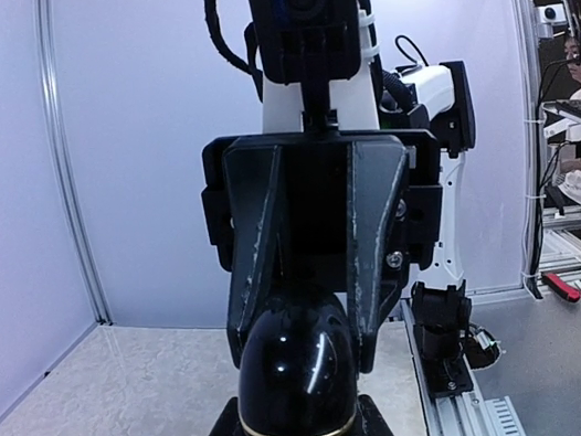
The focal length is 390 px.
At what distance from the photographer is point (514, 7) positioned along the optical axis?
0.607 metres

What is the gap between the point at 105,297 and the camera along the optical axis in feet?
2.985

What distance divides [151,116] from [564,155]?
0.862 m

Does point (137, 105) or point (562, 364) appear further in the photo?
point (137, 105)

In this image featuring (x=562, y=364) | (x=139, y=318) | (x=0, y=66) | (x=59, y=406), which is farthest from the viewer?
(x=139, y=318)

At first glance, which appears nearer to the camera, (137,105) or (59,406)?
(59,406)

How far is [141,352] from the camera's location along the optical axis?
0.720 meters

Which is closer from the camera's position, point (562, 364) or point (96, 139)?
point (562, 364)

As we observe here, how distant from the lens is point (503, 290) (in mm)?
752

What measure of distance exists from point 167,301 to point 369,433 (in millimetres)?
887

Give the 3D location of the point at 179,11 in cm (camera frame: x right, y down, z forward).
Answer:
(-22.7, -42.2, 70.0)

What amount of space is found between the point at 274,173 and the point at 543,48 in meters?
0.762

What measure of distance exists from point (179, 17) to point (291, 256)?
727 mm

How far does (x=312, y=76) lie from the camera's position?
0.128 meters

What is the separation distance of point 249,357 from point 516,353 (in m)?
0.645

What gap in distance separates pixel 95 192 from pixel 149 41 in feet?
1.197

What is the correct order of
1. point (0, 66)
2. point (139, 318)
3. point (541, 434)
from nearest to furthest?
point (541, 434) < point (0, 66) < point (139, 318)

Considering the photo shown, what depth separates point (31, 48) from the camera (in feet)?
2.295

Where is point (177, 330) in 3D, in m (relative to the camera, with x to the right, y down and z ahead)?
(-0.246, 0.244, 0.801)

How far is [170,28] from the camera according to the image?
71.2 cm

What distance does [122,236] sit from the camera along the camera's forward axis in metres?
0.854

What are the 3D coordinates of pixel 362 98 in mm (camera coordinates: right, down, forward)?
(30, -50, 157)

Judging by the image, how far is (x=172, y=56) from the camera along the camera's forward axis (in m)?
0.728
